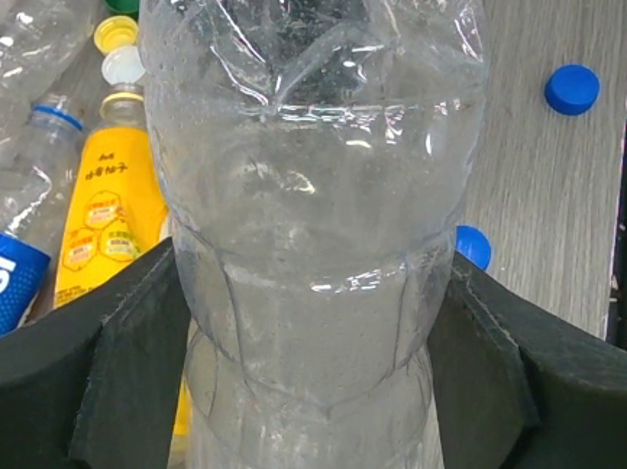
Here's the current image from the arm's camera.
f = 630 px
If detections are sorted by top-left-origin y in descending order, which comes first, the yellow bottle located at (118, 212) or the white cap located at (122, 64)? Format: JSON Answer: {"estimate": "the yellow bottle"}
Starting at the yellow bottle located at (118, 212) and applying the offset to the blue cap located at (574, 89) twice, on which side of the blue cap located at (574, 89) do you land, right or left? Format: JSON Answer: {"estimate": "right"}
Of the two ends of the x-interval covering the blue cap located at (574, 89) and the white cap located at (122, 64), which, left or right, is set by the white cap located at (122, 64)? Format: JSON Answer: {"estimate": "left"}
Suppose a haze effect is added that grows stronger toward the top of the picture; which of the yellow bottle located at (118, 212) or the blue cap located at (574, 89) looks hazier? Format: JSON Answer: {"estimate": "the blue cap"}
